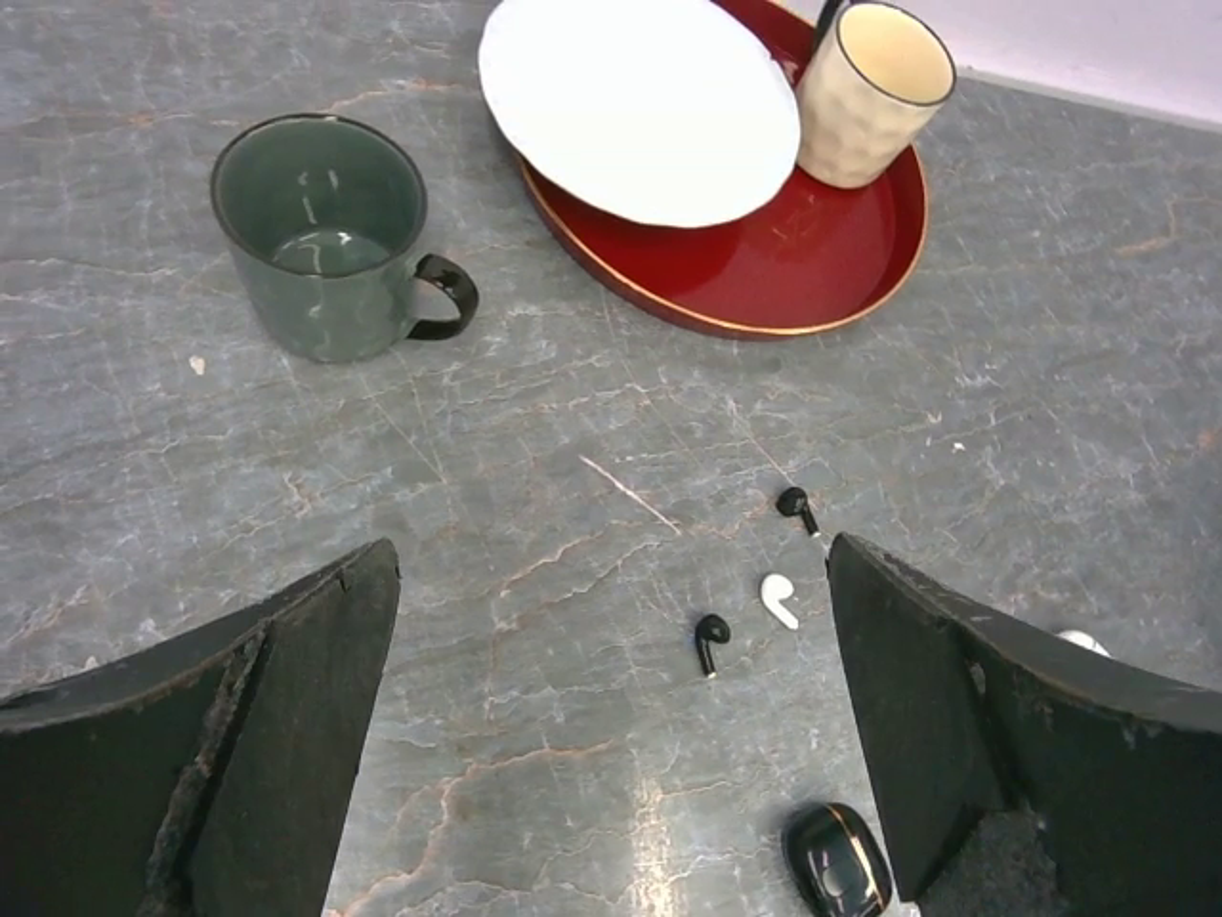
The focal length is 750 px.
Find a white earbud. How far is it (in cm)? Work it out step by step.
Location: (779, 600)
Edge pixels: (774, 573), (780, 621)
Apparent size = √((780 − 774)² + (621 − 573)²) = 48 px
Real size ≈ 2.6 cm
Depth = focal length × real size / apparent size = 750 × 2.6 / 48 = 40.6 cm
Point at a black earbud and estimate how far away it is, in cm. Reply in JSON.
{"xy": [711, 637], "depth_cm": 38.8}
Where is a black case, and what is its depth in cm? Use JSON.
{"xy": [837, 860], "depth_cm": 34.9}
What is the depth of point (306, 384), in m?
0.386
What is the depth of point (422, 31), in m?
0.493
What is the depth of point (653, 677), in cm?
38.1
